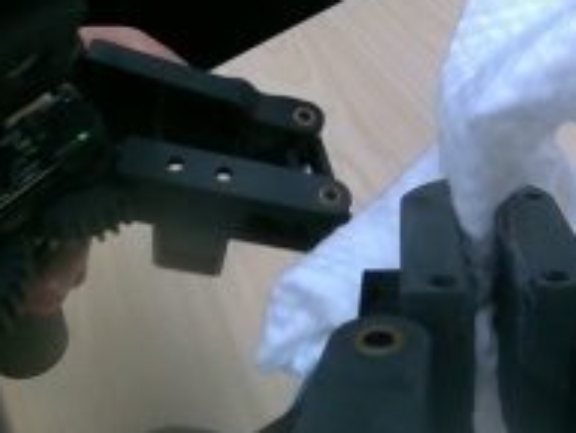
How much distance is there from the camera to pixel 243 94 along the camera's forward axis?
148 millimetres

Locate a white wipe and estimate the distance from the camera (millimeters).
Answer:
(559,64), 83 millimeters

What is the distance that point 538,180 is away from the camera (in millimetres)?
99

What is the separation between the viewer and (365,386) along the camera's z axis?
0.06m

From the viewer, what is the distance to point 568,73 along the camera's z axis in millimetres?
82

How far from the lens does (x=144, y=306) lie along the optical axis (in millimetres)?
359

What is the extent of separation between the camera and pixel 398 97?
1.277ft

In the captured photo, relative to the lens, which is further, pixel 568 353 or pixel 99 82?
pixel 99 82

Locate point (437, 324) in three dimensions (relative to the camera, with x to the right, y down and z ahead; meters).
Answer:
(0.018, 0.013, 0.075)

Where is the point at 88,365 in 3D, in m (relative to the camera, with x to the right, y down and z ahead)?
(-0.096, 0.074, 0.348)

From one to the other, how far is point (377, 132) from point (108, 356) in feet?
0.61

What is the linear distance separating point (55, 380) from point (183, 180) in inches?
10.08

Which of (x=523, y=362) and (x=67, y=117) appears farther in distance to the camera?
(x=67, y=117)

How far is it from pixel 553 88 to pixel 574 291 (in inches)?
1.18

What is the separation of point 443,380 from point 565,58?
0.150 feet

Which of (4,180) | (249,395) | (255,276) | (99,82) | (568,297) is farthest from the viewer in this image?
(255,276)

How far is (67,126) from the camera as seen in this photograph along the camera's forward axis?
0.380 ft

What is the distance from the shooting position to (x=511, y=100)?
0.09 meters
